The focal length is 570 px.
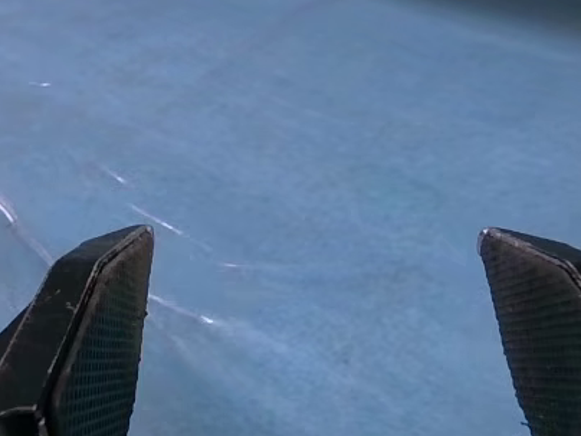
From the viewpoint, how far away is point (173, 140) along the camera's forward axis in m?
0.255

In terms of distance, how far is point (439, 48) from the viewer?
309mm

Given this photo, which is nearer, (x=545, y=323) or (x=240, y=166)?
(x=545, y=323)

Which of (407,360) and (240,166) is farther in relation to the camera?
(240,166)

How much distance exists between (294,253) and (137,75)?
149 mm

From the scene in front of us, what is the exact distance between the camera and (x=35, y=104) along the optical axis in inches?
10.96

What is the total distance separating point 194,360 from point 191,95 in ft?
0.487

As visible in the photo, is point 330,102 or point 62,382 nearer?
point 62,382

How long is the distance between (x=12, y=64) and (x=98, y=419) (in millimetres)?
293

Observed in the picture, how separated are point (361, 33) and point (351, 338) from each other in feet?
0.650

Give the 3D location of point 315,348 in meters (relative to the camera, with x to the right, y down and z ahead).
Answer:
(0.008, 0.041, 0.182)

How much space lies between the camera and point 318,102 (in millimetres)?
275

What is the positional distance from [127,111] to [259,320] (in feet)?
0.455

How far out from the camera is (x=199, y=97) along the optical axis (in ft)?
0.916

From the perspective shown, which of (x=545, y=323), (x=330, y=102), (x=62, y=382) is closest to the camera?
(x=62, y=382)

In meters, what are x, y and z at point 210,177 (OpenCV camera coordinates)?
(-0.034, -0.017, 0.237)

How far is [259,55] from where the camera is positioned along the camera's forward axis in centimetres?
30.6

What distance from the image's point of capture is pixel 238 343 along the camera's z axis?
18.3cm

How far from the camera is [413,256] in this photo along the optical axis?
0.207 m

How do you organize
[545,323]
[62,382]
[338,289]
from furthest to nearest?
[338,289] → [545,323] → [62,382]

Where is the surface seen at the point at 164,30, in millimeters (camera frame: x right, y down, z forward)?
(-75, -111, 328)

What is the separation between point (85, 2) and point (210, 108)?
0.511ft

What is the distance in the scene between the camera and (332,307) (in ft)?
0.632
